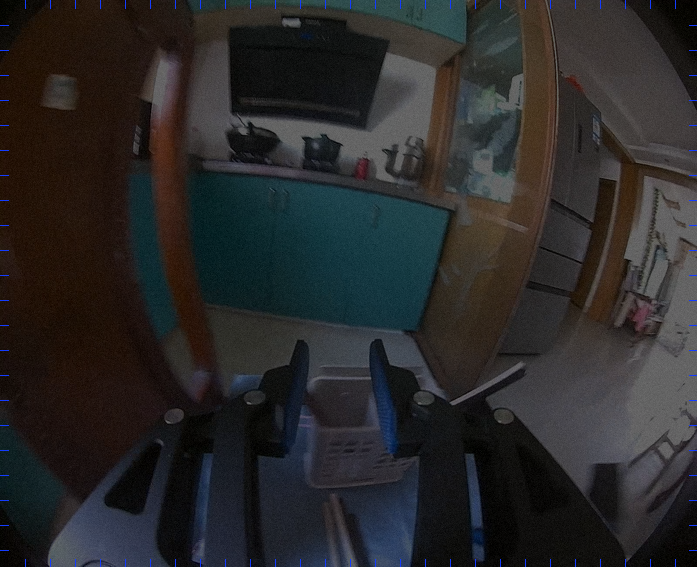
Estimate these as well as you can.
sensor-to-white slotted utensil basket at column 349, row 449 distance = 23.1 cm.
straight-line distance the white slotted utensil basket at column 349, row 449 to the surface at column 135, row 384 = 20.7 cm.
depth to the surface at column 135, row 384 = 15.5 cm.
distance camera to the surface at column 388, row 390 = 8.5 cm.
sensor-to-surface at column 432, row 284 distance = 138.6 cm.
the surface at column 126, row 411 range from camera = 13.4 cm.
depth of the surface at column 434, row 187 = 151.1 cm.
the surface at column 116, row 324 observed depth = 14.4 cm.
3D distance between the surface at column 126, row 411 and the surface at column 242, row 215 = 115.7 cm.
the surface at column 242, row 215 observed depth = 117.7 cm.
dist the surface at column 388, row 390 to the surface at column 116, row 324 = 18.8 cm.
